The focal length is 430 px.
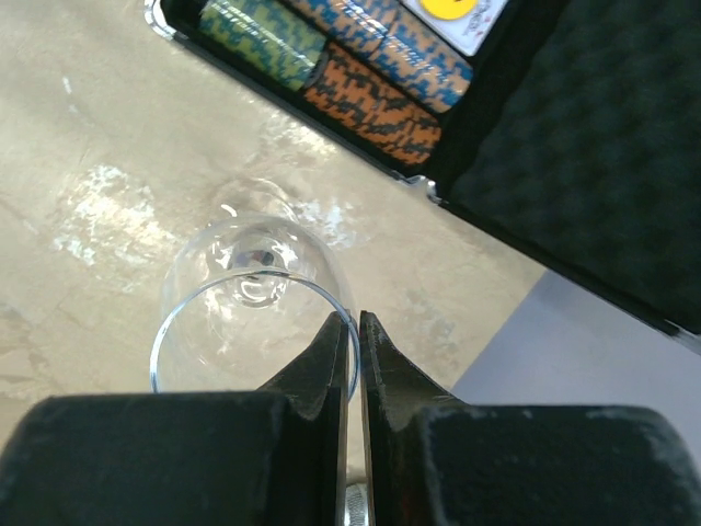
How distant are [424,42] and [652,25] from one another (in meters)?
0.133

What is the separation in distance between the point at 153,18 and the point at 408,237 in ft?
0.790

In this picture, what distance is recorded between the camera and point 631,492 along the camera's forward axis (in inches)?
1.16

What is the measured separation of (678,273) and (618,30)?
16.4 centimetres

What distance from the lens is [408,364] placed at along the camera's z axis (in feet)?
0.316

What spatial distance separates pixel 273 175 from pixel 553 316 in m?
0.309

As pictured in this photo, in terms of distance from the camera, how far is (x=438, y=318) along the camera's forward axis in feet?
1.394

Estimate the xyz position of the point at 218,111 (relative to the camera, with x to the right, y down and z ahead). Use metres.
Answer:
(-0.098, -0.111, 0.300)

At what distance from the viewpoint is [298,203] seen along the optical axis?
1.118 feet

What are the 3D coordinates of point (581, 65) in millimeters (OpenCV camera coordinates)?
(144, -133, 277)

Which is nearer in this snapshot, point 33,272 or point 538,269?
point 33,272

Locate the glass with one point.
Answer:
[236,297]

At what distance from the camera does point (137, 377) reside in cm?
35.6

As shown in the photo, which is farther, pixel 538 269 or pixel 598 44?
pixel 538 269

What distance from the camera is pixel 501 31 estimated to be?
0.305m

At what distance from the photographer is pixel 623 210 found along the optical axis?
23.0 cm

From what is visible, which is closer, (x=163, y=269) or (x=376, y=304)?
(x=163, y=269)

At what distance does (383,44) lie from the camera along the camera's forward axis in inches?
10.73
